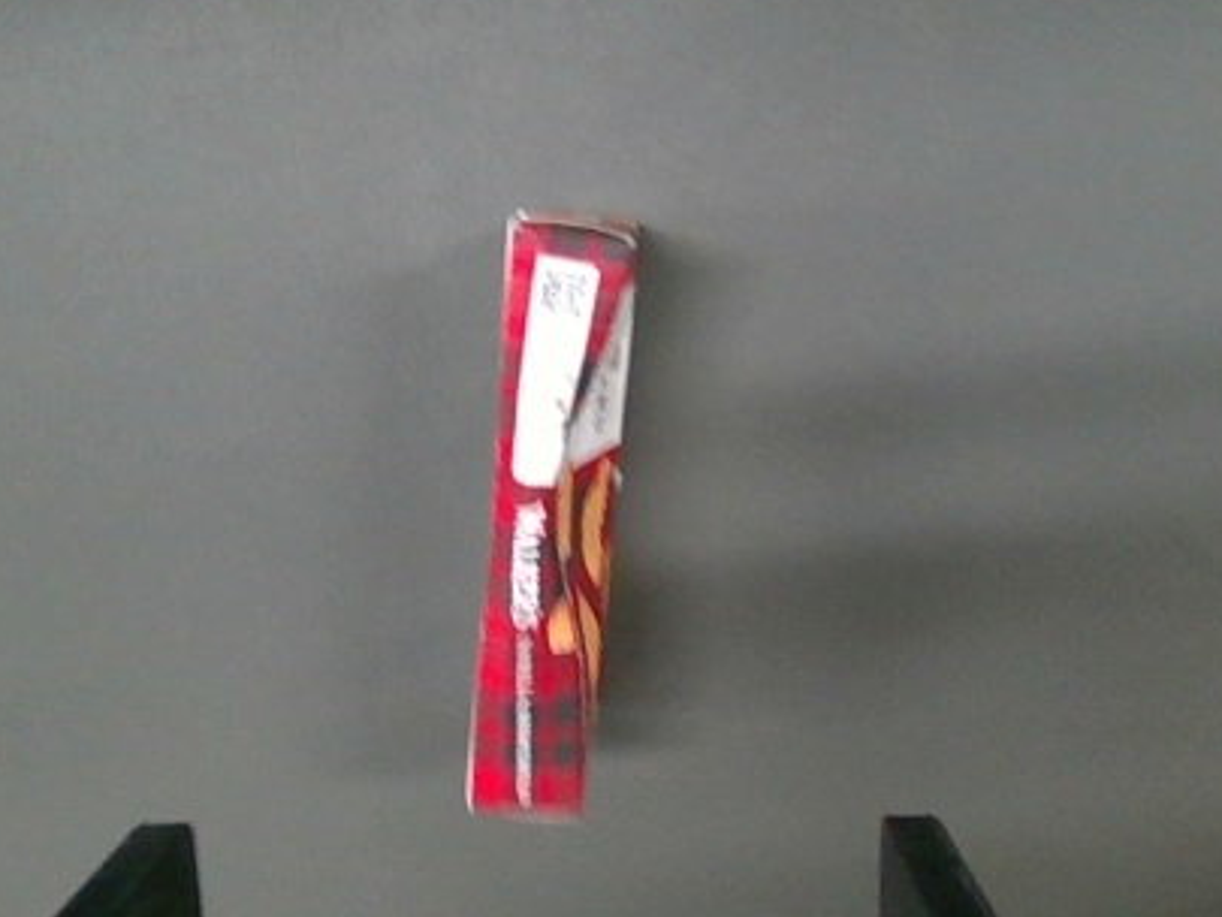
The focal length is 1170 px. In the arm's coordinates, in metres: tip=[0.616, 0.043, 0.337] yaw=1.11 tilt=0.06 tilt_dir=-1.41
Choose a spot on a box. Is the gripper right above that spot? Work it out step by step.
Box: at (571, 263)
Spot straight below the gripper: (619, 426)
Offset right in the image ≈ -0.011 m
Offset up in the image ≈ 0.069 m
Image right, in the arm's axes = (cos(yaw), sin(yaw)) = (cos(1.11), sin(1.11)) = (0.445, 0.896)
Image up, in the arm's axes = (-sin(yaw), cos(yaw)) = (-0.896, 0.445)
Move = offset right × image right + offset up × image up = -0.011 × (0.445, 0.896) + 0.069 × (-0.896, 0.445) = (-0.067, 0.021) m
New position = tip + move = (0.616, 0.043) + (-0.067, 0.021) = (0.549, 0.064) m
Distance to move = √((-0.067)² + 0.021²) = 0.070 m
Lined up (within 0.02 m)? 0.070 ≥ 0.02, so no
